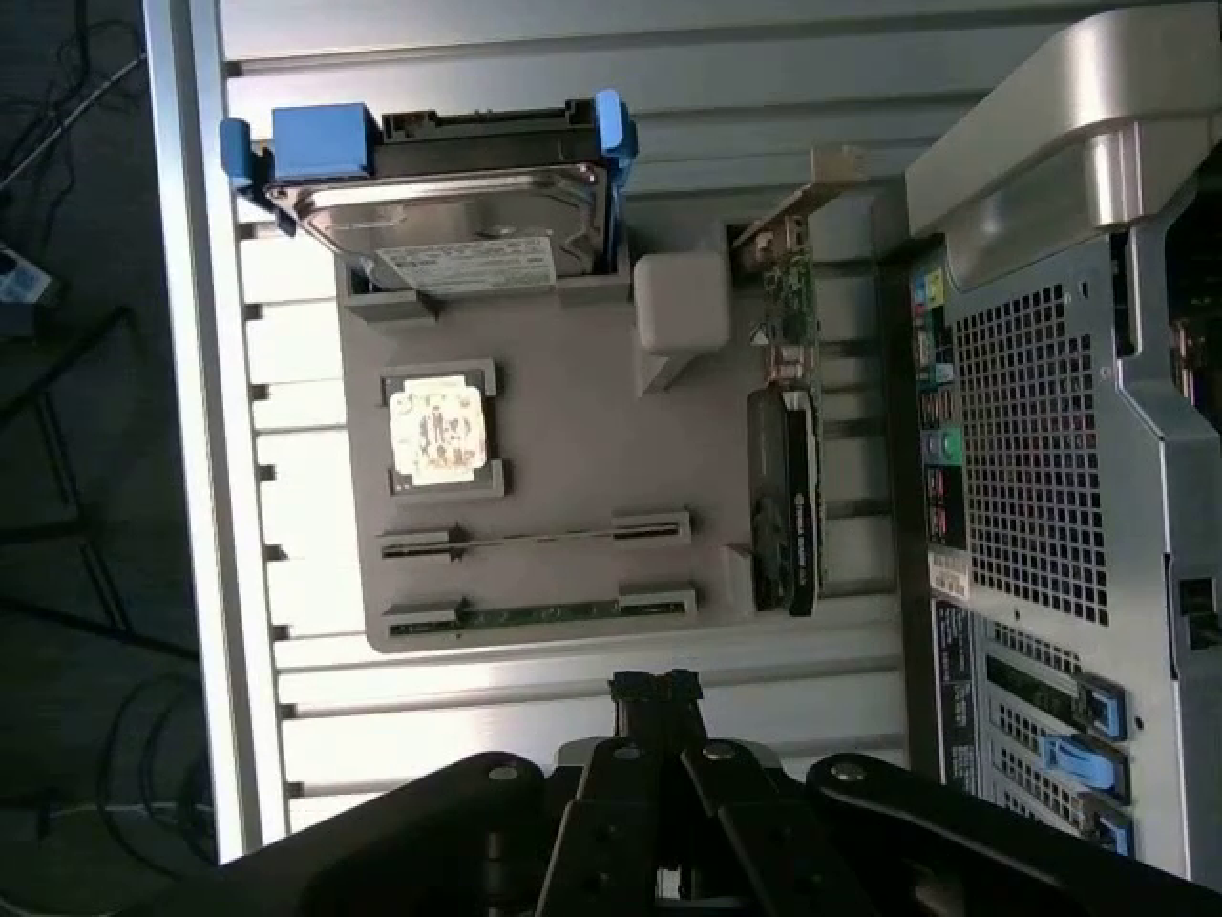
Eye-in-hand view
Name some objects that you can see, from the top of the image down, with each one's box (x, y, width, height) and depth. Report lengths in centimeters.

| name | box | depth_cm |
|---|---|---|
| hard drive | [225, 90, 411, 208] | 21.5 |
| CPU processor | [388, 374, 101, 113] | 33.1 |

